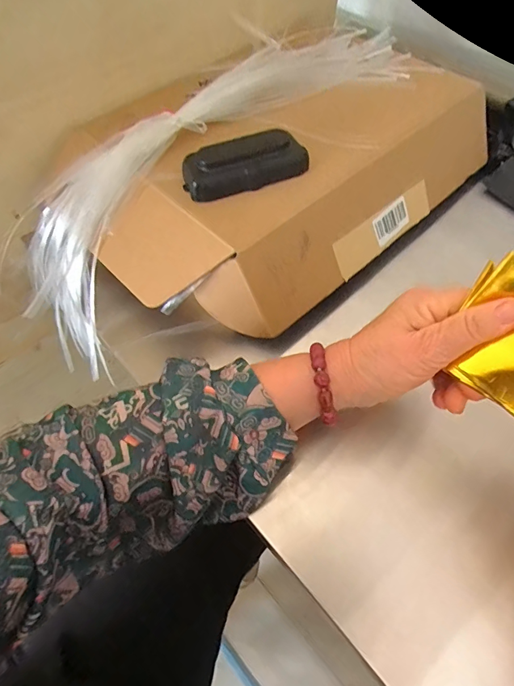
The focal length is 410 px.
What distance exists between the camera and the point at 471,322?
25.1 cm

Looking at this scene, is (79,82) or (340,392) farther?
(79,82)

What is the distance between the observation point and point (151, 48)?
0.444 metres

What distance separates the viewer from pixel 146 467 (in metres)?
0.275

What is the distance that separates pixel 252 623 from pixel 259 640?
3.8cm

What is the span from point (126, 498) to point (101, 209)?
0.811 ft

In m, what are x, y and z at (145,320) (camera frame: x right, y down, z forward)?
(-0.129, -0.026, 0.478)

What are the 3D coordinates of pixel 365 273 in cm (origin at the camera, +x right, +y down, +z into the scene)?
(10.9, -7.0, 41.5)

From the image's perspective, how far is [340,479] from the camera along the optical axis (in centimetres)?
67.1

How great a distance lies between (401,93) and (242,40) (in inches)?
7.53

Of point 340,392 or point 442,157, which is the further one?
point 442,157

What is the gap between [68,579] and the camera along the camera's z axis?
0.944ft

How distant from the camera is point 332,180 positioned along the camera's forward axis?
365 mm

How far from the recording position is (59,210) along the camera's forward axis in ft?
1.260

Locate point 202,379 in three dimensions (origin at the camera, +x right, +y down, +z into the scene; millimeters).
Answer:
(-37, 25, 282)

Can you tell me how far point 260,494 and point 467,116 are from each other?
0.422 meters

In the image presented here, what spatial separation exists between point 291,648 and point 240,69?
105.4 cm

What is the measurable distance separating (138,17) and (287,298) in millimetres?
334

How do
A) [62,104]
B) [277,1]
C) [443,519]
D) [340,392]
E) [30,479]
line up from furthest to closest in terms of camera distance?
[443,519], [277,1], [62,104], [340,392], [30,479]

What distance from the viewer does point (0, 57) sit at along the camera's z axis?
347mm

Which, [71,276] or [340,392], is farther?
[71,276]

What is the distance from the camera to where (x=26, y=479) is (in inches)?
9.30

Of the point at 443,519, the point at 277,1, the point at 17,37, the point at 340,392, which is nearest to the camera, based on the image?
the point at 340,392
